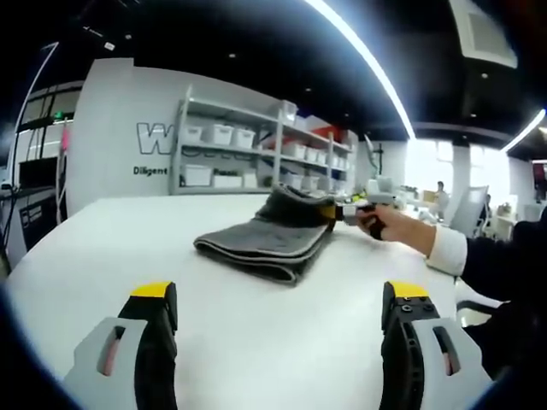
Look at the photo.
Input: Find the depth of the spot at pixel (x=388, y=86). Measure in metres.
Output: 2.042 m.
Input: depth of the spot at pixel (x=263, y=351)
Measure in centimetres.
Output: 10.7 cm.
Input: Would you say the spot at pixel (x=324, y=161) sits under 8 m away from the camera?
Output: Yes.
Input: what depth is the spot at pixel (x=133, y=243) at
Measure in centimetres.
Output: 26.0 cm.
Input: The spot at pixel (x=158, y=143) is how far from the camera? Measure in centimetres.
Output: 213.8 cm.
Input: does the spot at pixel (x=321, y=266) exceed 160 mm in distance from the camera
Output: Yes.
